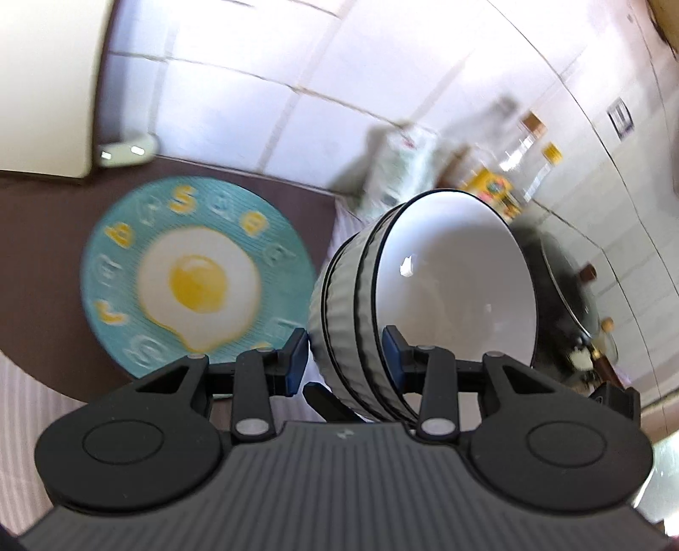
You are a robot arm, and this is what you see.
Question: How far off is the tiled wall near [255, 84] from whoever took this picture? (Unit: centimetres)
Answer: 27.1

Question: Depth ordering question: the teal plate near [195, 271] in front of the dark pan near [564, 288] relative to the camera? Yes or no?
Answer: yes

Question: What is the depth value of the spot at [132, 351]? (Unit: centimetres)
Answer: 18.4

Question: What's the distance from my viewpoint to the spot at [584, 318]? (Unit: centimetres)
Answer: 47.3

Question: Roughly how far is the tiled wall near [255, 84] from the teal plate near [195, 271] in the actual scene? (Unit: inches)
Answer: 7.4

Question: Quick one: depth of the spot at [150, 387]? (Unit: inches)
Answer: 2.8

